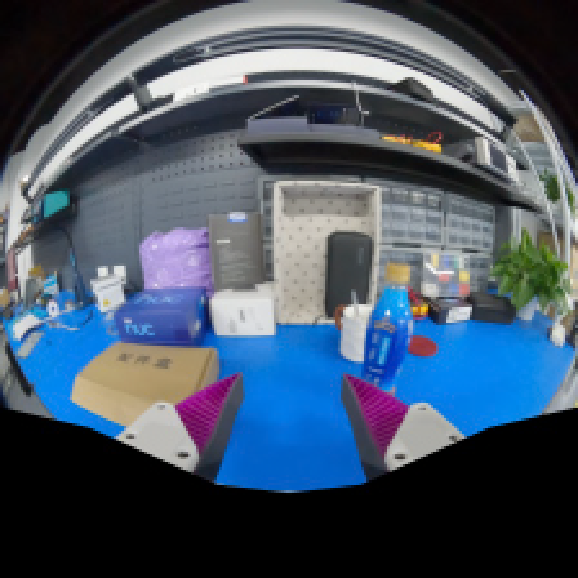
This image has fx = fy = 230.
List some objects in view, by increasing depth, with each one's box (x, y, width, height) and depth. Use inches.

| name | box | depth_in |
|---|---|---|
| brown cardboard box | [72, 343, 147, 83] | 9.6 |
| blue NUC box | [114, 289, 95, 57] | 15.5 |
| white mug | [335, 304, 37, 60] | 15.5 |
| red round coaster | [408, 335, 31, 21] | 17.1 |
| white box | [209, 284, 67, 51] | 19.9 |
| black case | [325, 232, 49, 85] | 20.4 |
| purple plastic bag | [139, 227, 75, 70] | 21.5 |
| dark gray box | [209, 212, 57, 80] | 22.1 |
| beige fabric storage bin | [274, 181, 108, 144] | 22.2 |
| white box | [90, 276, 36, 36] | 25.1 |

